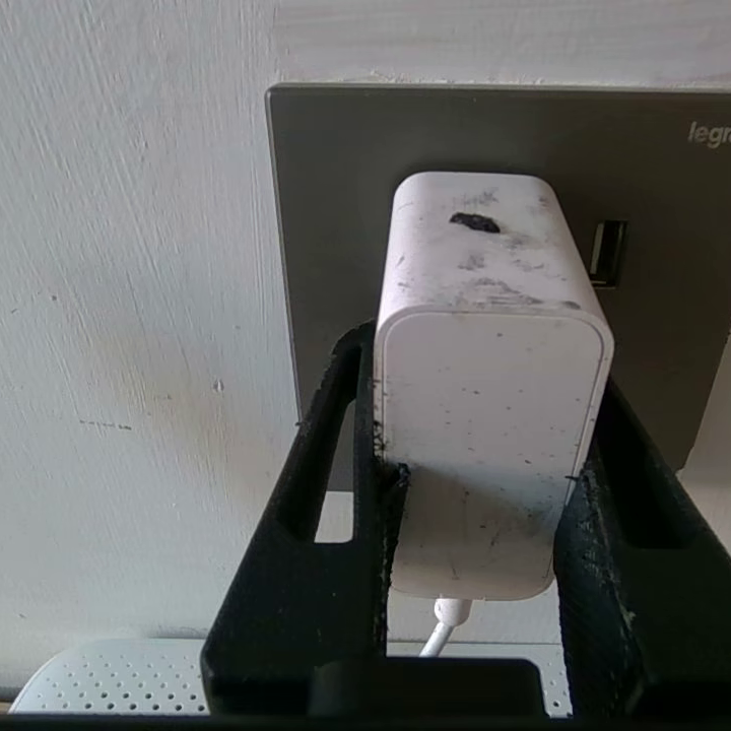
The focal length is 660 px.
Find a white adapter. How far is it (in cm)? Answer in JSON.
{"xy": [495, 341], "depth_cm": 8.5}
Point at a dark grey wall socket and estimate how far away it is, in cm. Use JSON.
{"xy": [658, 160], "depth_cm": 12.0}
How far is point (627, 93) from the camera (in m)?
0.115
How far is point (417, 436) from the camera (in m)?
0.093
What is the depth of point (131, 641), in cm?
21.1
